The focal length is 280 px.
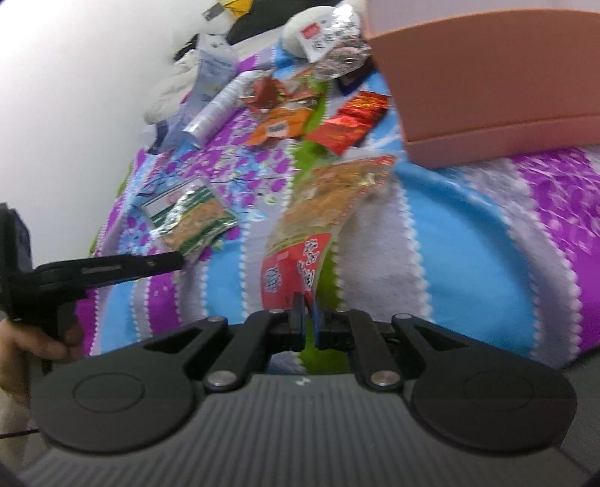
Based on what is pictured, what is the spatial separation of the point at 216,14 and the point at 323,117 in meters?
2.051

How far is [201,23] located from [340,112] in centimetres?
216.7

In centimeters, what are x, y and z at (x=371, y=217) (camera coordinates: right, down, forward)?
(5.3, -1.1, 21.4)

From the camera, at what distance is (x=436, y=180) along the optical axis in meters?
0.178

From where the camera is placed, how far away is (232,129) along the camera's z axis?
0.480 meters

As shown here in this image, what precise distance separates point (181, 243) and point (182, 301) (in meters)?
0.063

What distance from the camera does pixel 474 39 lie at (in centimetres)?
11.3

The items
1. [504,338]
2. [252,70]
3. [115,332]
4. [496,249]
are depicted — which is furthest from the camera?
[252,70]

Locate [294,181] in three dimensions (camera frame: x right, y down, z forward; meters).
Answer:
(-0.011, -0.052, 0.287)

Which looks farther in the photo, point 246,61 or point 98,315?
point 246,61

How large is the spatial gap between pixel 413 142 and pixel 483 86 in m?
0.072

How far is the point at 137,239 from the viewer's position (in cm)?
41.0

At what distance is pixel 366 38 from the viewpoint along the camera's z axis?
0.137 m

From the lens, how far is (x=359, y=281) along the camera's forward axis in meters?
0.189

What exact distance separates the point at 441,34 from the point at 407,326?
0.159 meters

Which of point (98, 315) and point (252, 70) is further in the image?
point (252, 70)

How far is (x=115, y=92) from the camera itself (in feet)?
3.727

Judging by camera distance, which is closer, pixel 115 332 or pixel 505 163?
pixel 505 163

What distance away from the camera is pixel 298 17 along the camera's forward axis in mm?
422

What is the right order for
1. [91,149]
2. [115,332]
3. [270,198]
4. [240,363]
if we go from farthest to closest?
[91,149], [115,332], [270,198], [240,363]

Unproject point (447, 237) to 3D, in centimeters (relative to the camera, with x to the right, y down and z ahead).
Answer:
(9.6, 0.4, 17.0)

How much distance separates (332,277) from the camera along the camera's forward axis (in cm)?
20.0

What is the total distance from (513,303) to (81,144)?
4.930 feet
